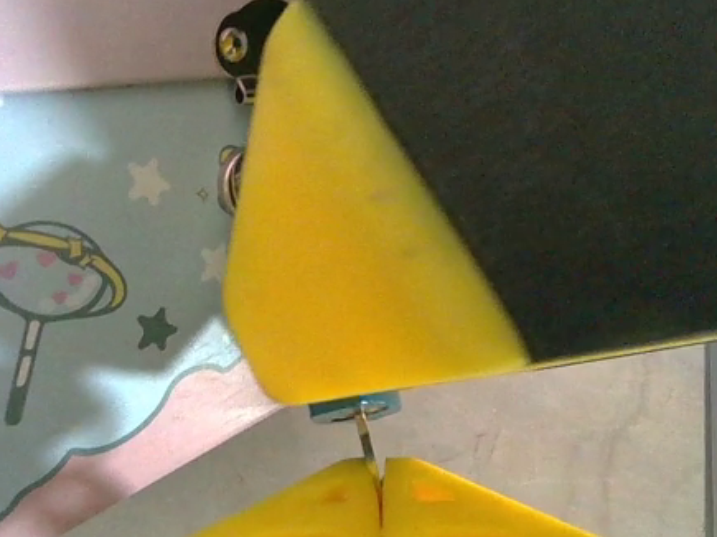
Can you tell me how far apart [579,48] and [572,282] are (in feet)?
0.051

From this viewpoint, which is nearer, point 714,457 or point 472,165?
point 472,165

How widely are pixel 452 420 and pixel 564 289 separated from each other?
206mm

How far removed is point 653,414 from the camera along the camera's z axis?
0.949ft

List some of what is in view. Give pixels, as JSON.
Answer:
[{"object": "key", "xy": [366, 432]}]

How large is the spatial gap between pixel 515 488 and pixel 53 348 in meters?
0.182

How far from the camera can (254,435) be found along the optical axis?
0.200 m

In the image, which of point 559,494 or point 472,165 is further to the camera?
point 559,494

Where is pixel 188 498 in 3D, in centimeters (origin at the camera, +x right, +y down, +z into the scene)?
(-4.6, 6.3, 17.9)

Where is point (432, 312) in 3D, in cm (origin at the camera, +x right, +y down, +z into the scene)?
(0.5, 0.3, 4.4)

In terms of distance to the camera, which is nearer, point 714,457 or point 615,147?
point 615,147

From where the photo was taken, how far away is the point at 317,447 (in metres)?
0.206

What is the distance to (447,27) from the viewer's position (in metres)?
0.045

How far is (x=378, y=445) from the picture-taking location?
21.6 cm

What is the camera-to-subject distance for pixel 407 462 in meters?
0.089

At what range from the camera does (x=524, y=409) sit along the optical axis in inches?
10.09

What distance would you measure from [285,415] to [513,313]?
17.8 centimetres

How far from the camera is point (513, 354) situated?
0.042 metres
